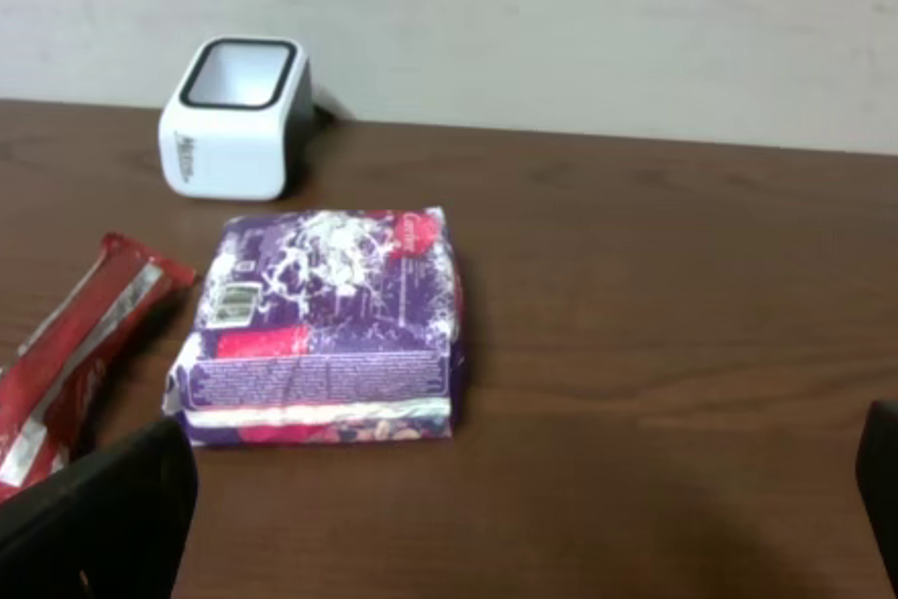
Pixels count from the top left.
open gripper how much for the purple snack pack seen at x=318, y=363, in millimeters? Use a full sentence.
The purple snack pack seen at x=318, y=363 is approximately 111mm in width.
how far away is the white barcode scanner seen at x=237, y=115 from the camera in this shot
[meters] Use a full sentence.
The z-distance from the camera to the white barcode scanner seen at x=237, y=115 is 0.455m.
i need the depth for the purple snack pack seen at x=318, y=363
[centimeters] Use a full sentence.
The purple snack pack seen at x=318, y=363 sits 27.0cm from the camera.
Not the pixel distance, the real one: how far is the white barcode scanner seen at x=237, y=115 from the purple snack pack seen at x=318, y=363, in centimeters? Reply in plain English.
Straight-line distance, the white barcode scanner seen at x=237, y=115 to the purple snack pack seen at x=318, y=363: 25.4cm.
